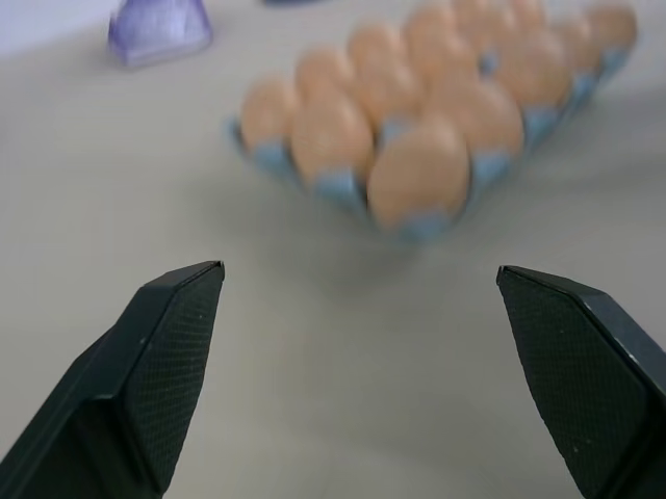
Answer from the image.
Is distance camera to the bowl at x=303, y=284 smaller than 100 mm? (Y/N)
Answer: There isn't a bowl in this view.
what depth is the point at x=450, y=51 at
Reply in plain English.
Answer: The camera is 222 mm from the point at x=450, y=51.
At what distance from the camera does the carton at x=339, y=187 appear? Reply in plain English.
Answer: Maybe 179 mm.
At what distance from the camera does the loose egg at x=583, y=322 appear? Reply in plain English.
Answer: This photo doesn't show any loose egg.
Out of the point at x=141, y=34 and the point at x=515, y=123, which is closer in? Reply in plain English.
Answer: I'd say the point at x=515, y=123.
